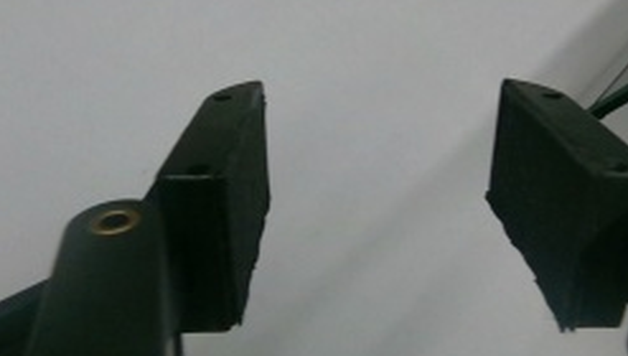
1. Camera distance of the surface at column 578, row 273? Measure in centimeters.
8 centimeters.
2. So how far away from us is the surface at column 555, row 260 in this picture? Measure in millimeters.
87 millimeters.
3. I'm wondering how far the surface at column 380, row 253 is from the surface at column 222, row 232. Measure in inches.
4 inches.
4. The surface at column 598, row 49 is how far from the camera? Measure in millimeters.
238 millimeters.
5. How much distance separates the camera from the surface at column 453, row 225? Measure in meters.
0.19 meters.
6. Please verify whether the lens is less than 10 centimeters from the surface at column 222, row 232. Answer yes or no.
Yes.
